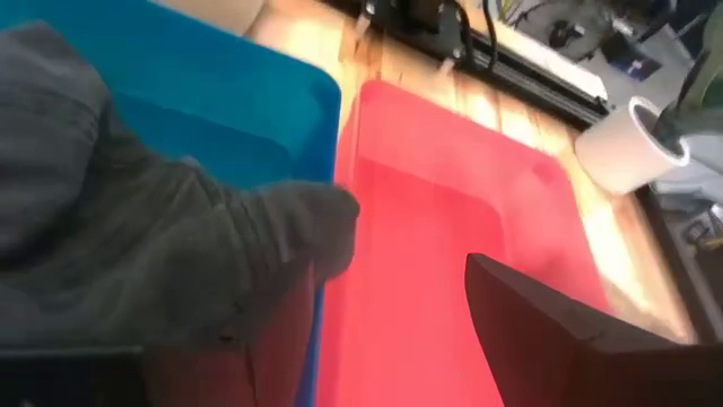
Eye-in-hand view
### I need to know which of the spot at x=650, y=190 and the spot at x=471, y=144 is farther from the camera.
the spot at x=650, y=190

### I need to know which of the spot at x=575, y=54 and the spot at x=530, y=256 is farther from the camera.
the spot at x=575, y=54

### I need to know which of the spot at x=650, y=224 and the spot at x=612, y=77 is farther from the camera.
the spot at x=612, y=77

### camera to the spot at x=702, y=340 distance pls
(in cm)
about 38.3 cm

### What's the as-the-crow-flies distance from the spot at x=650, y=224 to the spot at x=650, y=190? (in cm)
about 4.4 cm

